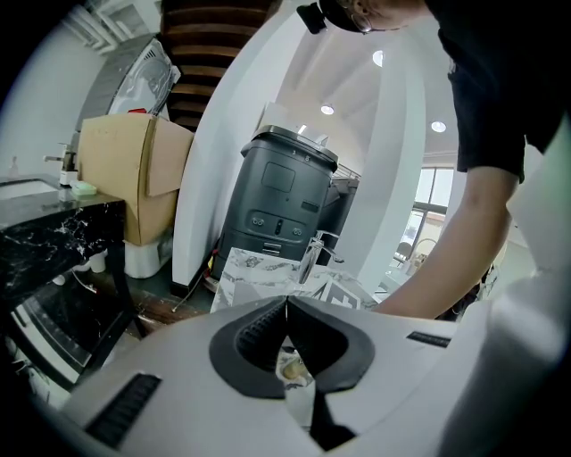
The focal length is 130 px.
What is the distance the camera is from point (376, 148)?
580 mm

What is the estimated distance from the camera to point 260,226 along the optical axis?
700 mm

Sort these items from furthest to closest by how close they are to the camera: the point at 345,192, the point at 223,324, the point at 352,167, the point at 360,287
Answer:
1. the point at 352,167
2. the point at 345,192
3. the point at 360,287
4. the point at 223,324

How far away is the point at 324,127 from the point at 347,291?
5651 millimetres

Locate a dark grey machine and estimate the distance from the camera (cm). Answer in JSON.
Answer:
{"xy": [281, 197], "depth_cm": 68.8}

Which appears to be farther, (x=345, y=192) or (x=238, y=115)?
(x=345, y=192)

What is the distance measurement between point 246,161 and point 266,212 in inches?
11.87

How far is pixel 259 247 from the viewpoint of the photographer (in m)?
0.724

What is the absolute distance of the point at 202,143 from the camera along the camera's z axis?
1.541 ft

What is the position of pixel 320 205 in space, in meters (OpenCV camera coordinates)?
(0.210, -0.144, 0.776)

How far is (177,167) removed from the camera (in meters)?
0.429

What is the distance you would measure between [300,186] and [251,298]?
1.902 feet

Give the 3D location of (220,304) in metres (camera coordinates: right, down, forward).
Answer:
(-0.100, 0.117, 0.183)

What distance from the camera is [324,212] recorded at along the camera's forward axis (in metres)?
1.122

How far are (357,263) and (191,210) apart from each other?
2.622 feet

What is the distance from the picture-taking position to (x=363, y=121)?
396.6 cm

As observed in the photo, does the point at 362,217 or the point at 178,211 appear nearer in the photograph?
the point at 178,211

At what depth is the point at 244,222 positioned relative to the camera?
0.685m
